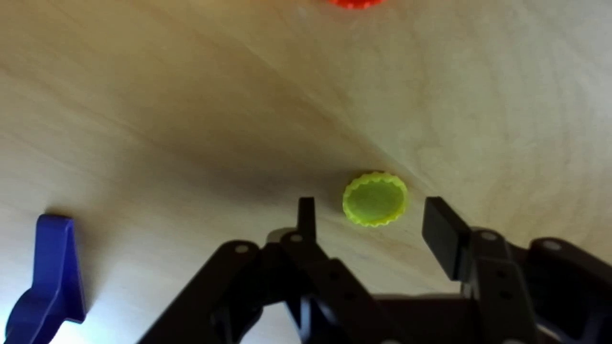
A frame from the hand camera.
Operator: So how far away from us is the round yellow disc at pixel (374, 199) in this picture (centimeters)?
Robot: 17.0 cm.
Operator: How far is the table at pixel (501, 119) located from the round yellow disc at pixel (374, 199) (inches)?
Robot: 2.5 in.
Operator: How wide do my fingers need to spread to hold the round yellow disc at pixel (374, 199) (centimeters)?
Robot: 3.2 cm.
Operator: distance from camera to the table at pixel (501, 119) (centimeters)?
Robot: 14.8 cm.
